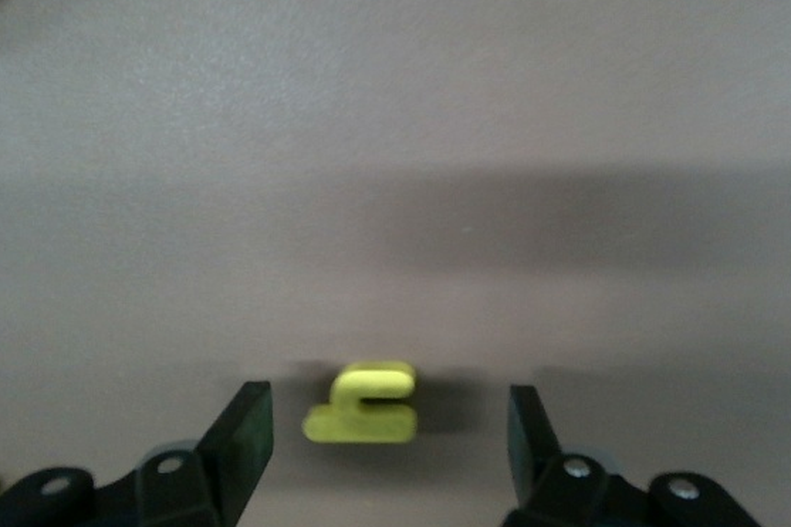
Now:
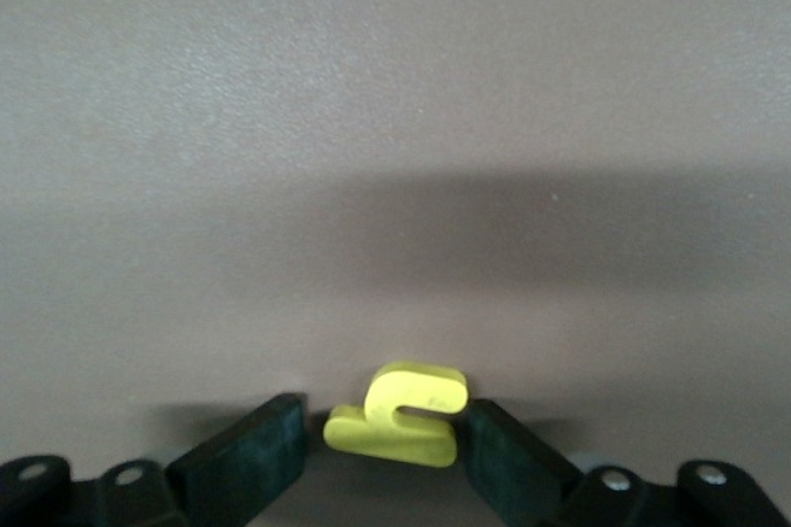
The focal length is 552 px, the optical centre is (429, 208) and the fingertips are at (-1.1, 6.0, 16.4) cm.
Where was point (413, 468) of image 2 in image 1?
[377, 443]
